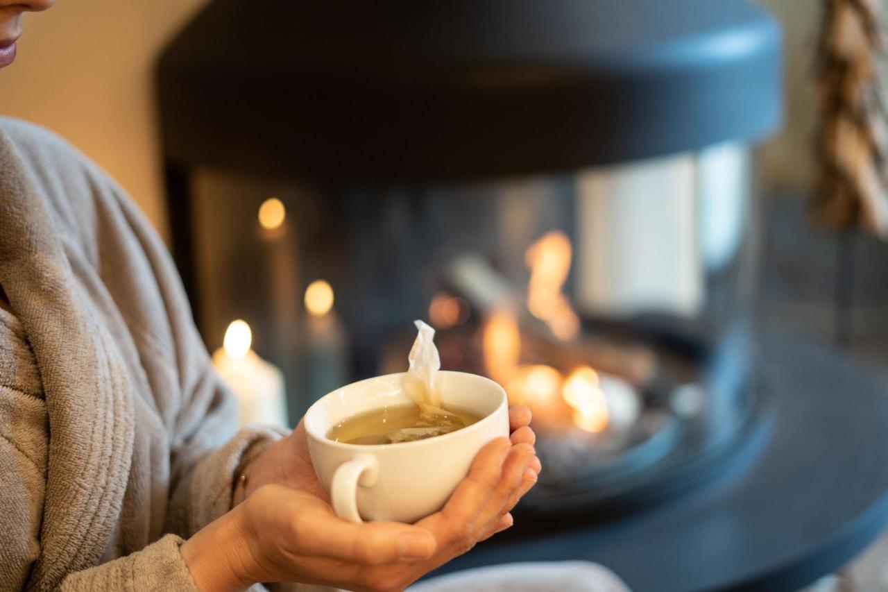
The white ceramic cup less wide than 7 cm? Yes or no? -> No.
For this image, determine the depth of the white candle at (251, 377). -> 137.2 cm.
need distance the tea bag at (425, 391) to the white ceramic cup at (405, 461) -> 8.2 cm.
